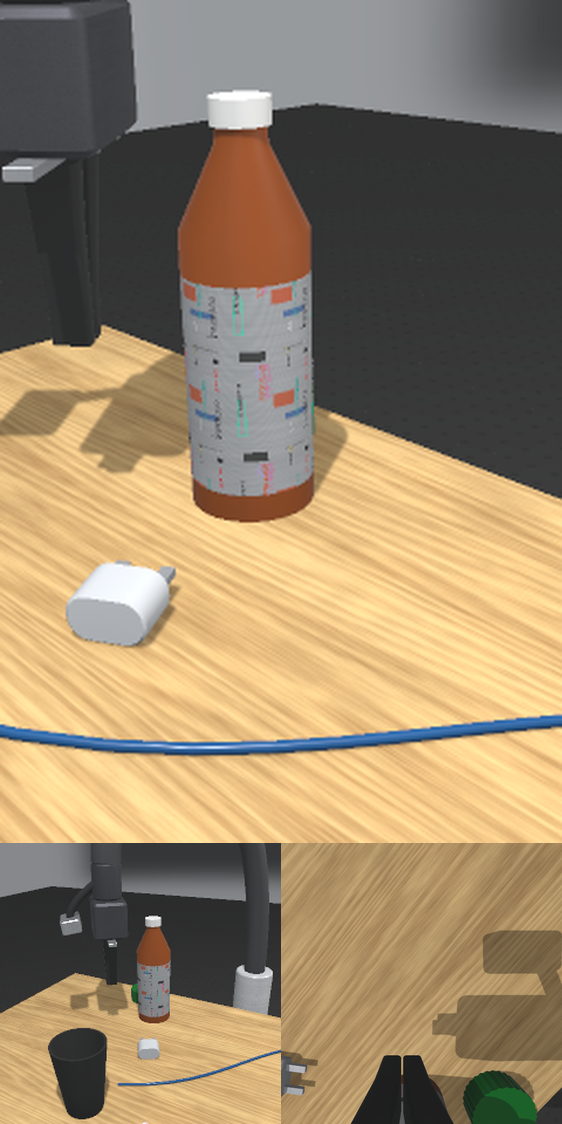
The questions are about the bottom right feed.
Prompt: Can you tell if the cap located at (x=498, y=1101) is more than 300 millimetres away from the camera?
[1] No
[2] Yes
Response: [1] No

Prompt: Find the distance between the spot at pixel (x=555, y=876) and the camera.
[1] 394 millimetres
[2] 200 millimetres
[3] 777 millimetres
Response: [2] 200 millimetres

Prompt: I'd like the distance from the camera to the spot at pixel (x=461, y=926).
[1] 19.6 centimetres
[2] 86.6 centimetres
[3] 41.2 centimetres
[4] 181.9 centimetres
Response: [1] 19.6 centimetres

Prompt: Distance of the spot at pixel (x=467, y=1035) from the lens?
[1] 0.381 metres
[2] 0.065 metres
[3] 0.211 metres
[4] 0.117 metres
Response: [3] 0.211 metres

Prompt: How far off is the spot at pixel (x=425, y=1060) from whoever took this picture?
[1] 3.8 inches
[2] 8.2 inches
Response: [2] 8.2 inches

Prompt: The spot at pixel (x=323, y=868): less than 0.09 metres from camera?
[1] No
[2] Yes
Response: [1] No

